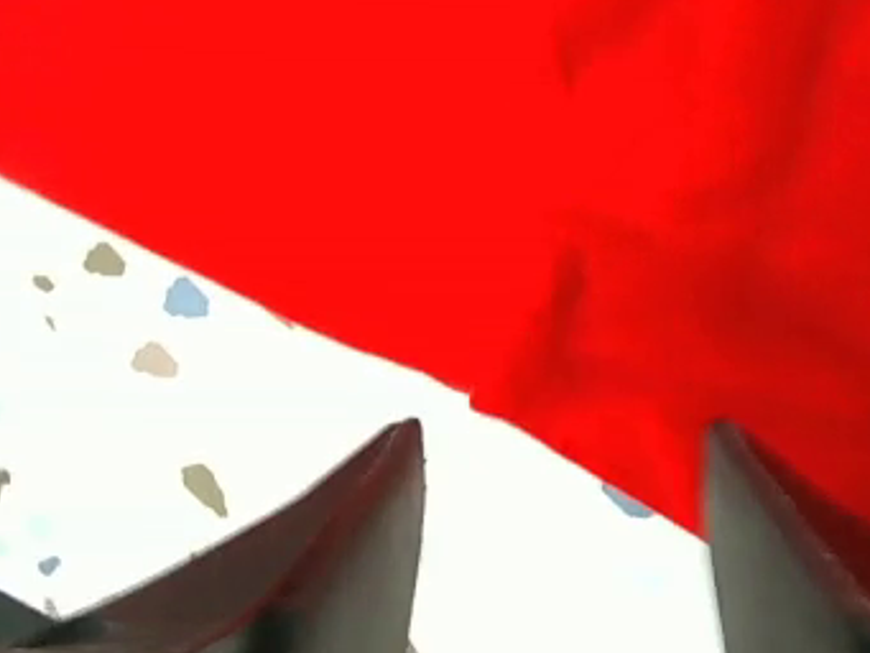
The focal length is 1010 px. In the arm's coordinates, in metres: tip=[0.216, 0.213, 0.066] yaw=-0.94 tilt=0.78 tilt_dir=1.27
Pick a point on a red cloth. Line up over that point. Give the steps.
Red cloth: pixel (853, 80)
Going straight down, the gripper lands at: (698, 359)
Error right in the image ≈ 0.027 m
Error up in the image ≈ 0.052 m
Image right, in the arm's axes = (cos(yaw), sin(yaw)) = (cos(-0.94), sin(-0.94)) = (0.590, -0.808)
Image up, in the arm's axes = (-sin(yaw), cos(yaw)) = (0.808, 0.590)
Move = error right × image right + error up × image up = 0.027 × (0.590, -0.808) + 0.052 × (0.808, 0.590) = (0.058, 0.009) m
Target = tip + move = (0.216, 0.213) + (0.058, 0.009) = (0.274, 0.222) m
Distance to move = √(0.058² + 0.009²) = 0.059 m
Already lined up (within 0.02 m)? 0.059 ≥ 0.02, so no
